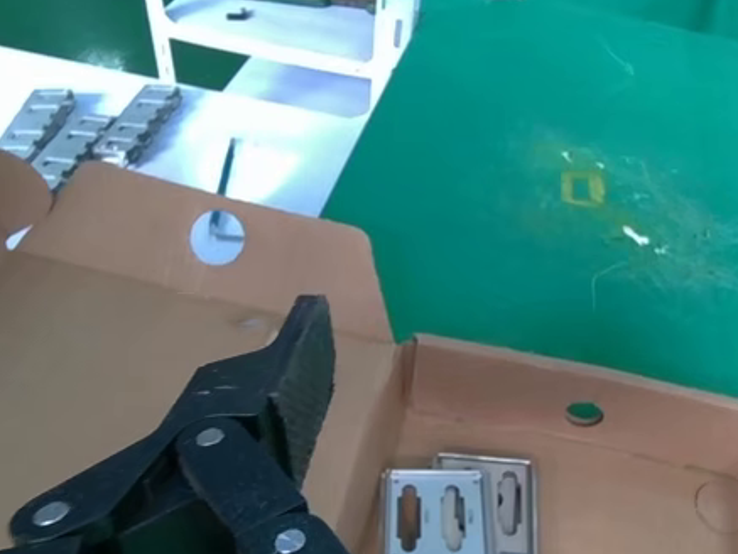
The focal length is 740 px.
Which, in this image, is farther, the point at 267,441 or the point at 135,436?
the point at 135,436

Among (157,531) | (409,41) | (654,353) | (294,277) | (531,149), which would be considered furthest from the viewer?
(409,41)

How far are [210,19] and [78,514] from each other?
148.1cm

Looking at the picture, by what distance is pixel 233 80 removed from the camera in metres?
1.718

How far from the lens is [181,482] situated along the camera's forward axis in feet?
0.371

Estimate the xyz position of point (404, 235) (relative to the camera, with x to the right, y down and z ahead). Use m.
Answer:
(0.023, -0.026, 0.460)

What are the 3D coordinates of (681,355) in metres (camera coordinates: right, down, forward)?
(0.178, 0.045, 0.397)

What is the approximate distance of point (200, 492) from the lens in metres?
0.102

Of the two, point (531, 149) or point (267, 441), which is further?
point (531, 149)

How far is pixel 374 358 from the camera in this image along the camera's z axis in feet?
1.065

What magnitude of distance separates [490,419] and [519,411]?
15mm

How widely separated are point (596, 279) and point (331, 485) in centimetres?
23.1

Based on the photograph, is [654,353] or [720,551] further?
[654,353]

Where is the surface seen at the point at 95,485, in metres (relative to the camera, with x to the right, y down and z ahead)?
(-0.037, 0.029, 0.108)

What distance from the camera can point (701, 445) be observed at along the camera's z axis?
0.332 metres

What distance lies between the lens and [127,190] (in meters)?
0.333

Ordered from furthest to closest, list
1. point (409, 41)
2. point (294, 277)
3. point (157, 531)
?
1. point (409, 41)
2. point (294, 277)
3. point (157, 531)

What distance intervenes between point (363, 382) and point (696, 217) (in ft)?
0.970

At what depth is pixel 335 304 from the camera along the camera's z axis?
0.331m

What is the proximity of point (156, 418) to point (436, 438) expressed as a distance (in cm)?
13.1

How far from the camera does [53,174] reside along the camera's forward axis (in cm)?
62.6

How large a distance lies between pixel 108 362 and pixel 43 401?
0.085 ft

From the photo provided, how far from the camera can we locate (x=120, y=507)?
105mm
